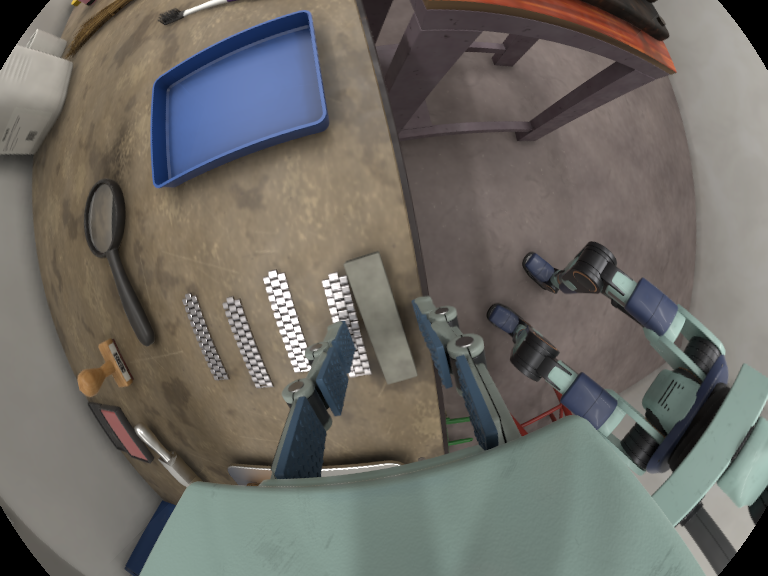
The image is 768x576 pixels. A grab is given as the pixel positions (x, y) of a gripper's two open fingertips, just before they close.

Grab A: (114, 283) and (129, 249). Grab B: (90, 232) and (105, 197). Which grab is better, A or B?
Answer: A

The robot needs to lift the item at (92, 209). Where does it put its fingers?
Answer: [[112, 279], [136, 262]]

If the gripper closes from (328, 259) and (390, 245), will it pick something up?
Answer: No

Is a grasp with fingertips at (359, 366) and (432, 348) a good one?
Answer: Yes

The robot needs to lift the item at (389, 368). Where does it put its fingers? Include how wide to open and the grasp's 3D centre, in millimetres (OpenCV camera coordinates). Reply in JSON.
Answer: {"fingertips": [[353, 328], [414, 310]], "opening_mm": 47, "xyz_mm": [0, 24, 196]}

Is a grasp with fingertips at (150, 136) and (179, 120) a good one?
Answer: Yes

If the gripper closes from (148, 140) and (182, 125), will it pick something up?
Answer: Yes

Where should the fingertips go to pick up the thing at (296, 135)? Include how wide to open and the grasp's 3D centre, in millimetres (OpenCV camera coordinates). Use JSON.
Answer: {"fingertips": [[213, 144], [231, 185]], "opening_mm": 41, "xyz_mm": [-122, -93, 160]}

